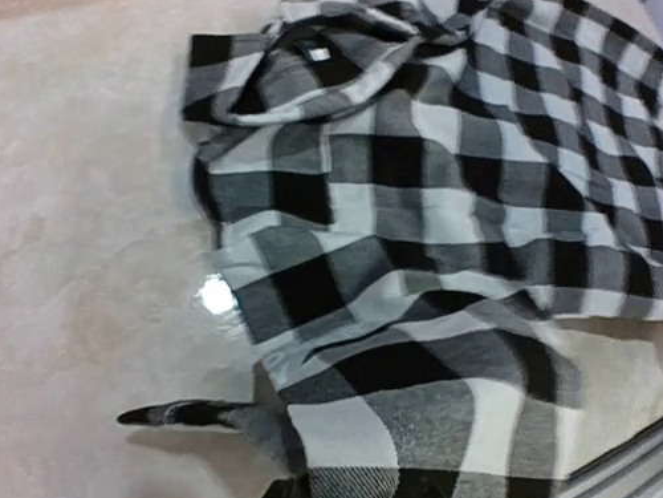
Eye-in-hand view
So is the checkered shirt at 462,221 further from the camera than 100 millimetres, would you say? -> Yes
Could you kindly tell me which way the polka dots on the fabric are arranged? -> The fabric doesn't have polka dots; it has a checkered pattern.
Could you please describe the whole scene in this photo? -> A black, white and grey checkered garment, which looks like a collared shirt, lies loosely spread on a pale, shiny surface. Part of the fabric is bunched and folded, and a narrow dark end sticks out at the lower left. A grey, ridged object is partly visible in the bottom right corner.
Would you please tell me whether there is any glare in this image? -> Yes, a bright spot of light is reflected on the pale surface, just left of the fabric.
Is it pixel 401,178 or pixel 650,77 that's farther from the camera? Answer in a sentence. -> Of pixel 401,178 and pixel 650,77, the more distant from the viewpoint is pixel 650,77.
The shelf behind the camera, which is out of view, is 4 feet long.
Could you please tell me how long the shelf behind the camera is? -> The shelf behind the camera is 4 feet long.
Distance of pixel 399,279 from the lens? Answer in a sentence. -> From where the picture was taken, pixel 399,279 is about 280 millimetres away.
